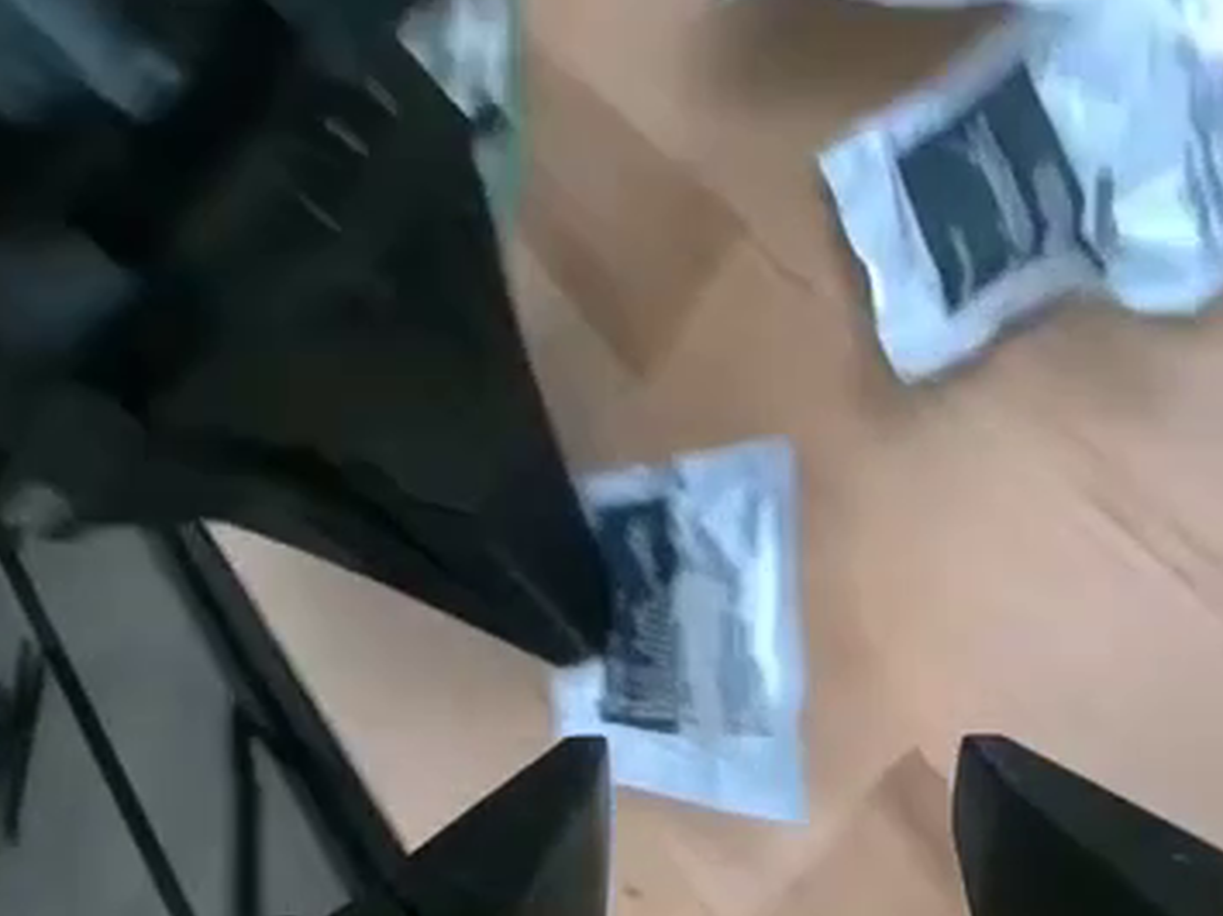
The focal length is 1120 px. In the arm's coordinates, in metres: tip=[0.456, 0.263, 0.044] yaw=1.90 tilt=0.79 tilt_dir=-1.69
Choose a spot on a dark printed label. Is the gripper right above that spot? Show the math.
Dark printed label: at (990, 184)
Going straight down, the gripper lands at: (1005, 720)
Offset right in the picture: about -0.002 m
Offset up in the picture: about 0.066 m
Picture right, in the arm's axes = (cos(yaw), sin(yaw)) = (cos(1.90), sin(1.90)) = (-0.323, 0.946)
Picture up, in the arm's axes = (-sin(yaw), cos(yaw)) = (-0.946, -0.323)
Move = offset right * picture right + offset up * picture up = -0.002 * (-0.323, 0.946) + 0.066 * (-0.946, -0.323) = (-0.062, -0.023) m
New position = tip + move = (0.456, 0.263) + (-0.062, -0.023) = (0.394, 0.240) m
Length of the move = sqrt((-0.062)^2 + (-0.023)^2) = 0.066 m
Lined up (within 0.02 m)? 0.066 >= 0.02, so no
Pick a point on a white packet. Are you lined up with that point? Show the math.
White packet: at (690, 690)
Going straight down, the gripper lands at: (1005, 720)
Offset right in the picture: about -0.049 m
Offset up in the picture: about -0.001 m
Picture right, in the arm's axes = (cos(yaw), sin(yaw)) = (cos(1.90), sin(1.90)) = (-0.323, 0.946)
Picture up, in the arm's axes = (-sin(yaw), cos(yaw)) = (-0.946, -0.323)
Move = offset right * picture right + offset up * picture up = -0.049 * (-0.323, 0.946) + (-0.001) * (-0.946, -0.323) = (0.017, -0.046) m
New position = tip + move = (0.456, 0.263) + (0.017, -0.046) = (0.473, 0.217) m
Length of the move = sqrt(0.017^2 + (-0.046)^2) = 0.049 m
Lined up (within 0.02 m)? 0.049 >= 0.02, so no
